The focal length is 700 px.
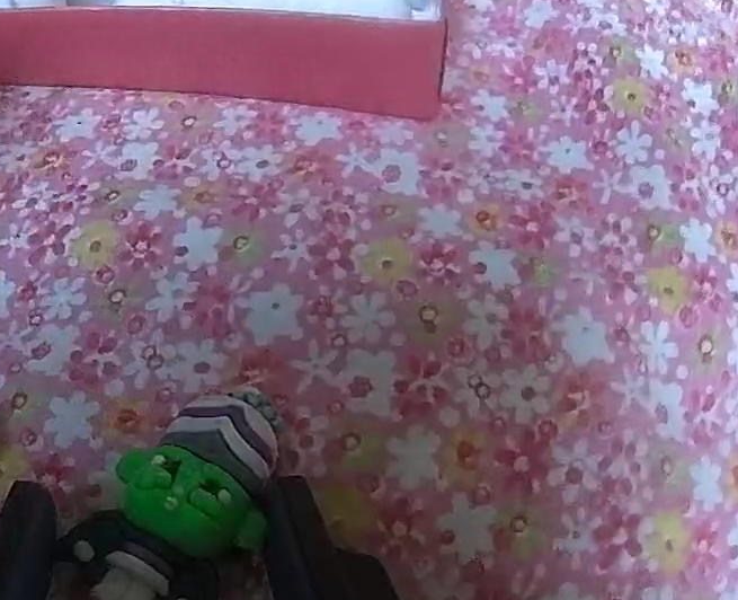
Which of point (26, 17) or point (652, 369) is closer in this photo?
point (652, 369)

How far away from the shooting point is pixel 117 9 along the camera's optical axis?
0.551 ft

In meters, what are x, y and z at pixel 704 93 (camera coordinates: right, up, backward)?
(0.104, 0.059, -0.185)

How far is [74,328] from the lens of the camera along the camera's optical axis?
0.14 metres

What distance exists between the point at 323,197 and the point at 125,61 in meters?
0.07

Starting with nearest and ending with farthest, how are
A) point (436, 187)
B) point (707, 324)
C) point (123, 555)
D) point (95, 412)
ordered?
point (123, 555) < point (95, 412) < point (707, 324) < point (436, 187)

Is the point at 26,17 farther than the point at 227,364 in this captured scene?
Yes

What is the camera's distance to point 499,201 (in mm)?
172

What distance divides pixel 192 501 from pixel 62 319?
0.06m

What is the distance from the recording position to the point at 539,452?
134 millimetres

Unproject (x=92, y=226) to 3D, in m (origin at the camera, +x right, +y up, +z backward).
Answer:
(-0.066, 0.018, -0.159)

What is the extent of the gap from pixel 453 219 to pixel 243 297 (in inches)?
2.14

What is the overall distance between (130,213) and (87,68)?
0.06 metres

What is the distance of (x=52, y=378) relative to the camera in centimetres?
13.4

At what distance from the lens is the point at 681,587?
12.0cm

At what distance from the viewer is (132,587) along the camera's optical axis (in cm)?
10.1

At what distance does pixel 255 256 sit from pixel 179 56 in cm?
6.7

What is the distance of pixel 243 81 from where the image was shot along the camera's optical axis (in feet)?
0.61

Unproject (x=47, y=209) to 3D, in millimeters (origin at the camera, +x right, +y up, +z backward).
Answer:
(-80, 24, -161)

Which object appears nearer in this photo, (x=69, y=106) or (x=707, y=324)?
(x=707, y=324)

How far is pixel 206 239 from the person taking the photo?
15.9 centimetres

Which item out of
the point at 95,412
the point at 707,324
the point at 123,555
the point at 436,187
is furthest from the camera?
the point at 436,187

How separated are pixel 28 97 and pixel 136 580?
155 mm
